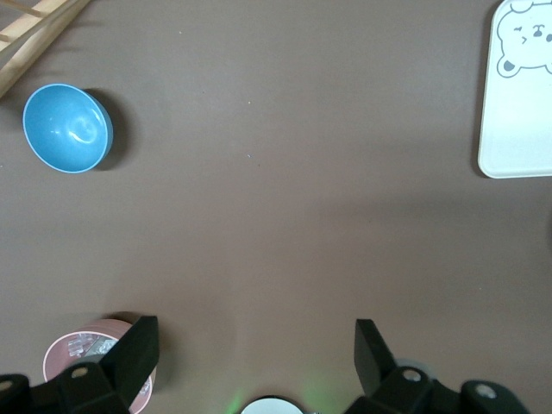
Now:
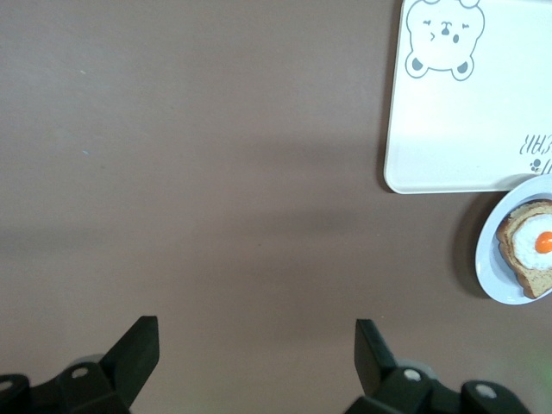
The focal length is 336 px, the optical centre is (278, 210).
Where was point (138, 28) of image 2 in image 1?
[284, 69]
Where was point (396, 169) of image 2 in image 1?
[490, 157]
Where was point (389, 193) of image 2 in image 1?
[484, 178]
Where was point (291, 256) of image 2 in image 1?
[396, 232]
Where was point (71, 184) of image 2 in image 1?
[239, 178]
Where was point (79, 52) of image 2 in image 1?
[247, 89]
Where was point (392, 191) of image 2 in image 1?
[486, 177]
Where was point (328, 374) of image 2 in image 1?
[429, 336]
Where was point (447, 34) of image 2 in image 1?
[539, 35]
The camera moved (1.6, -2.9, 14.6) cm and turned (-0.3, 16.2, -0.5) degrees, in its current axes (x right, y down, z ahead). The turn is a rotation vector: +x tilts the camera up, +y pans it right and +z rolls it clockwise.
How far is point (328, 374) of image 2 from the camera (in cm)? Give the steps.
Same point in image 1: (429, 336)
Lens distortion: small
With the camera's turn undone = (429, 336) rotated by (0.3, -16.2, 0.5) degrees = (324, 325)
Parallax in y = 325 - 374 = -49 px
Pixels from centre = 325 - 210 = 115 px
Depth = (focal length × move down - pixels from centre × move ahead) / parallax = (336 × (-2.9) - 115 × 14.6) / (-49) = (-974.4 - 1679) / (-49) = -2653.4 / (-49) = 54.2 cm
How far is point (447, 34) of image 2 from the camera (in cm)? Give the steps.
Same point in image 1: (539, 35)
Lens distortion: small
With the camera's turn undone = (539, 35) rotated by (0.3, -16.2, 0.5) degrees = (413, 61)
Parallax in x = 413 - 447 = -34 px
Pixels from centre = 413 - 278 = 135 px
Depth = (focal length × move right - pixels from centre × move ahead) / parallax = (336 × 1.6 - 135 × 14.6) / (-34) = (537.6 - 1971) / (-34) = -1433.4 / (-34) = 42.2 cm
